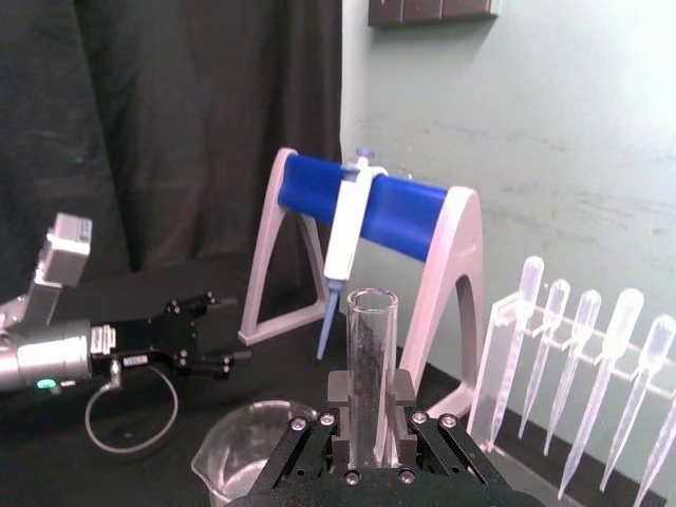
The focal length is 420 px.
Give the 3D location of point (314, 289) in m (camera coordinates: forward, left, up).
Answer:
(1.004, 0.056, -0.086)

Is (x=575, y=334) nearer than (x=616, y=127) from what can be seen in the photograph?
Yes

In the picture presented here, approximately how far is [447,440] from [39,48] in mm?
766

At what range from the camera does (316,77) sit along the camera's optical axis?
89.0cm

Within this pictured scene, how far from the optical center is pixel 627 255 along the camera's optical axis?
0.626 metres

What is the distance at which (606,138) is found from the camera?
606 mm

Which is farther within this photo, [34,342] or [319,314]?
[319,314]

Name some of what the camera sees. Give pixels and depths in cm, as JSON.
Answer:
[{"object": "tube", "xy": [370, 360], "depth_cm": 14.0}]

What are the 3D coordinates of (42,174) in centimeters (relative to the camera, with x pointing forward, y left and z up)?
(66.6, 47.7, 12.9)

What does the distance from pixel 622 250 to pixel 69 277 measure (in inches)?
28.16

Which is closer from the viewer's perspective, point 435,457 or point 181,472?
point 435,457

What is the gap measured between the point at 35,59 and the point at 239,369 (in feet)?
1.793

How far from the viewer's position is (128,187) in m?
0.765

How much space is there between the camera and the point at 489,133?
0.739 metres

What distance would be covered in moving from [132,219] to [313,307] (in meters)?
0.392

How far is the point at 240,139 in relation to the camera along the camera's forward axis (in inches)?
34.28

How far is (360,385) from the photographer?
0.142 m

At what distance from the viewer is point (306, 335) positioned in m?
0.646
